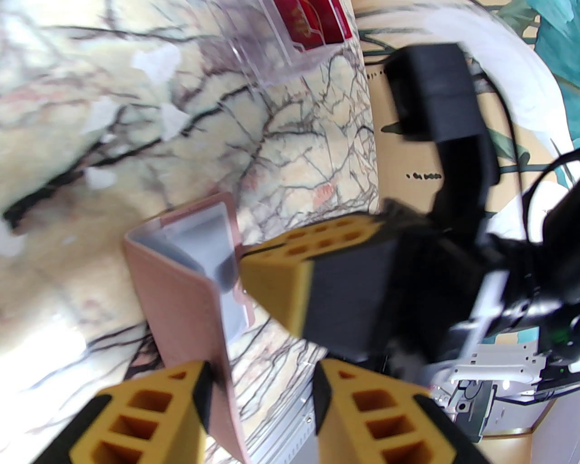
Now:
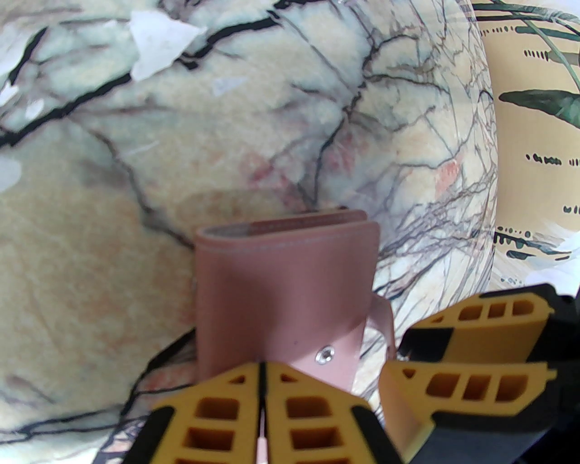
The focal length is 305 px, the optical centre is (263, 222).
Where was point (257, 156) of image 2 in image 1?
[211, 181]
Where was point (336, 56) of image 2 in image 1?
[249, 125]
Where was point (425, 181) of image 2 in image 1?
[304, 197]
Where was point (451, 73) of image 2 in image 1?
[328, 120]
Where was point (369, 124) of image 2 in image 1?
[266, 163]
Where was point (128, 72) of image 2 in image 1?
[161, 137]
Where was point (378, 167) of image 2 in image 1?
[271, 188]
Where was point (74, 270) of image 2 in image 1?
[135, 231]
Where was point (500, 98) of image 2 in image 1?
[382, 130]
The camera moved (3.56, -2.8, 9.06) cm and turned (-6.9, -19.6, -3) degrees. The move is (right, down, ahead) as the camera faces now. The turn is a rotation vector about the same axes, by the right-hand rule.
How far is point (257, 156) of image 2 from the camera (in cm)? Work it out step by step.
In image 1: (211, 181)
Lens distortion: small
Corrected for the turn = (211, 181) rotated by (6.9, 19.6, 3) degrees = (320, 142)
Parallax in x = 320 - 257 = 63 px
Pixels from centre = 320 - 263 = 57 px
Depth = (focal length · move right - pixels from centre · move ahead) / parallax = (305 · 3.56 - 57 · 9.06) / 63 = (1085.8 - 516.42) / 63 = 569.38 / 63 = 9.0 cm
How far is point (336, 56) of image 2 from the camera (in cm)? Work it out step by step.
In image 1: (249, 125)
Lens distortion: too large to triangulate
Depth ≈ 10.7 cm
